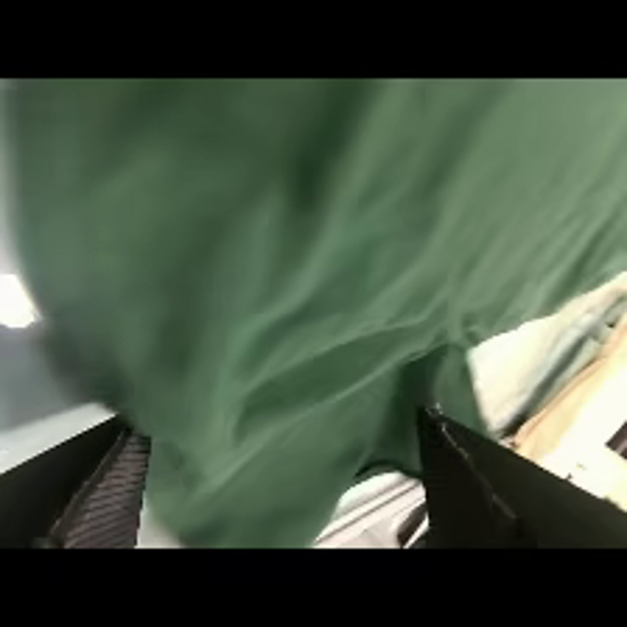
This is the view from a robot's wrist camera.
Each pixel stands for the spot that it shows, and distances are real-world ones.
[request] How far is the spot at pixel (460, 130) away from the spot at pixel (160, 104)? No need to be exact. Answer in a sentence.
[reply] Measured point to point, the spot at pixel (460, 130) and the spot at pixel (160, 104) are 12 centimetres apart.
[request] what depth is the spot at pixel (29, 208) at
No need to be exact. Answer in a sentence.
[reply] In camera coordinates, the spot at pixel (29, 208) has a depth of 12 centimetres.
[request] how far is it the spot at pixel (597, 359) to the spot at pixel (29, 208)
No need to be exact. Answer in a sentence.
[reply] A string stretched from the spot at pixel (597, 359) to the spot at pixel (29, 208) would measure 81 centimetres.
[request] At what distance from the camera does the spot at pixel (180, 183) appear? No need to be exact. Answer in a sentence.
[reply] The estimated depth of the spot at pixel (180, 183) from the camera is 14 centimetres.
